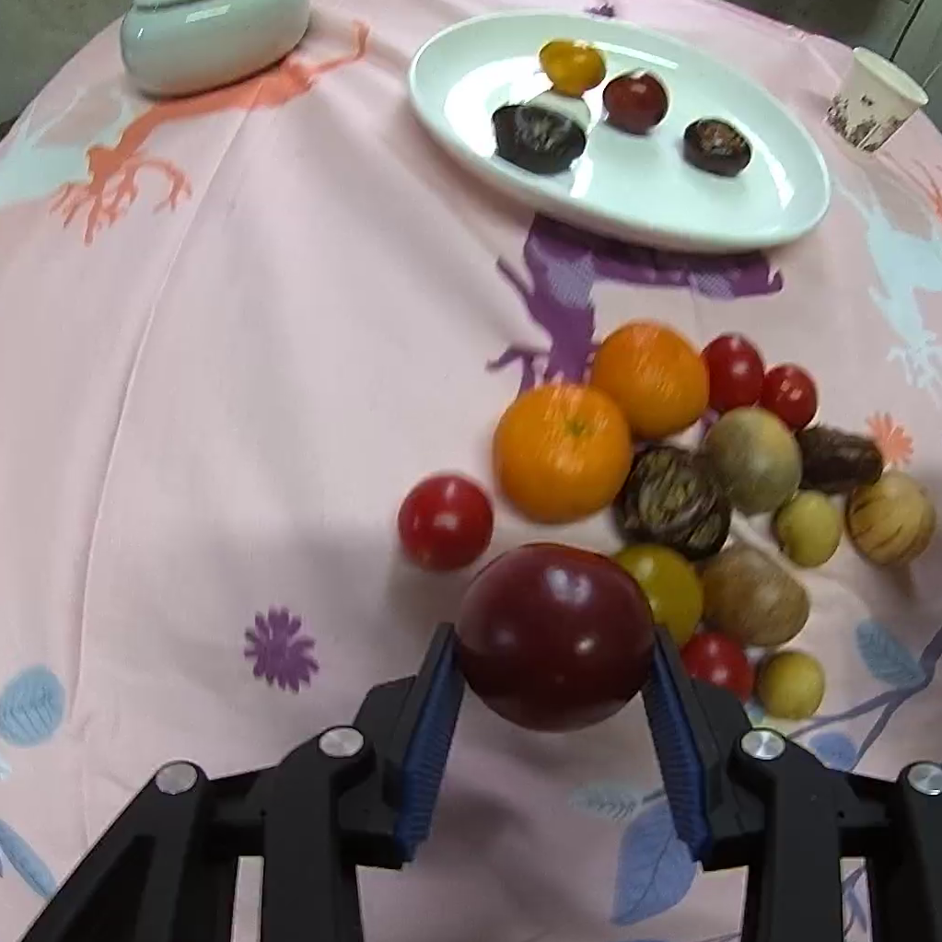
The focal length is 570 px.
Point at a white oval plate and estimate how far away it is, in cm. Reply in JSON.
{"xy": [633, 188], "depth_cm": 26.9}
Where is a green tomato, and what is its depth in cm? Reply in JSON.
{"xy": [808, 525], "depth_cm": 20.1}
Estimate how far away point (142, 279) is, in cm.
19.3
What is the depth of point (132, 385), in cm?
17.8
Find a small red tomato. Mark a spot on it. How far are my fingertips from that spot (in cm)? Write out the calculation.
Where the fingertips would meet: pixel (549, 641), depth ≈ 13.1 cm
Small red tomato: pixel (445, 520), depth ≈ 16.9 cm
Ahead = object depth − fingertip depth = 16.9 − 13.1 = 3.8 cm
Right of the fingertips ≈ -3.1 cm
Down from the fingertips ≈ -2.7 cm
Total distance = √(ahead² + right² + down²) = √(3.8² + (-3.1)² + (-2.7)²) = 5.6 cm
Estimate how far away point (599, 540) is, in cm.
20.3
